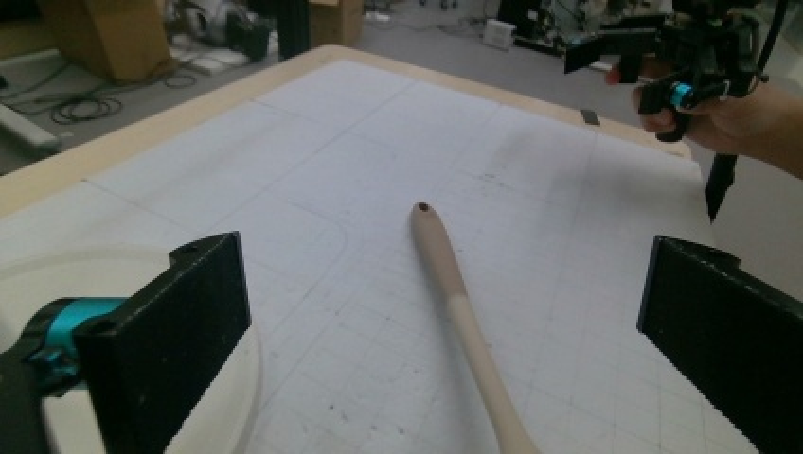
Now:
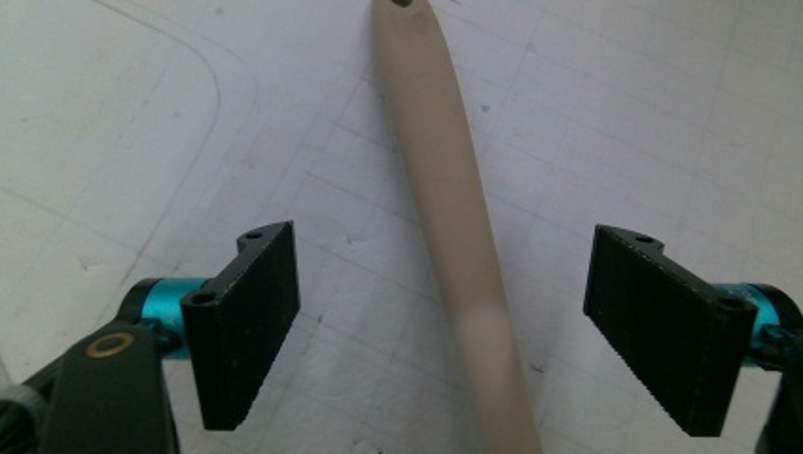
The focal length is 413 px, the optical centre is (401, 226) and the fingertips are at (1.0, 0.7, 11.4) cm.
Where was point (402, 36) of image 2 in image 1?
[425, 219]
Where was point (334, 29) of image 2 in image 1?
[395, 219]
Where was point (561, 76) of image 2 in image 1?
[494, 241]
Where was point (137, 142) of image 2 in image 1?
[312, 252]
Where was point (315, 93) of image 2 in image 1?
[387, 240]
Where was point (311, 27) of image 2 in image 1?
[385, 218]
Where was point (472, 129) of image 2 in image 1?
[456, 256]
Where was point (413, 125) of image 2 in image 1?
[430, 245]
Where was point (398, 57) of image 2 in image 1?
[423, 225]
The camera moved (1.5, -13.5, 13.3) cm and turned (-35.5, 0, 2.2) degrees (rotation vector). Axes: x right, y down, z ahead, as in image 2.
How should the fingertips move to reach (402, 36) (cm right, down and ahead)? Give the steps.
Match in image 1: (425, 219)
Lens distortion: small
Without the rotation = (425, 219) rotated by (35.5, 0, -2.2) degrees = (425, -81)
Parallax in y = -81 - 36 = -117 px
Pixels from centre = -81 - 226 = -307 px
Depth = (focal length * move down - pixels from centre * move ahead) / parallax = (413 * (-13.5) - (-307) * 13.3) / (-117) = (-5575.5 - (-4083.1)) / (-117) = -1492.4 / (-117) = 12.8 cm
Right of the camera = (x - centre x) * depth / focal length = (402 - 401) * 12.8 / 413 = 0.0 cm
Down from the camera = (y - centre y) * depth / focal length = (36 - 226) * 12.8 / 413 = -5.9 cm
From the fingertips = (right, down, depth) - fingertips = (0.0, -5.9, 12.8) - (1.0, 0.7, 11.4) = (-1.0, -6.6, 1.4) cm
Between the fingers? no
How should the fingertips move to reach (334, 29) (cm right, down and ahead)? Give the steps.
Match in image 1: (395, 219)
Lens distortion: small
Without the rotation = (395, 219) rotated by (35.5, 0, -2.2) degrees = (387, -79)
Parallax in y = -79 - 29 = -108 px
Pixels from centre = -79 - 226 = -305 px
Depth = (focal length * move down - pixels from centre * move ahead) / parallax = (413 * (-13.5) - (-305) * 13.3) / (-108) = (-5575.5 - (-4056.5)) / (-108) = -1519 / (-108) = 14.1 cm
Right of the camera = (x - centre x) * depth / focal length = (334 - 401) * 14.1 / 413 = -2.3 cm
Down from the camera = (y - centre y) * depth / focal length = (29 - 226) * 14.1 / 413 = -6.7 cm
From the fingertips = (right, down, depth) - fingertips = (-2.3, -6.7, 14.1) - (1.0, 0.7, 11.4) = (-3.3, -7.4, 2.7) cm
Between the fingers? no
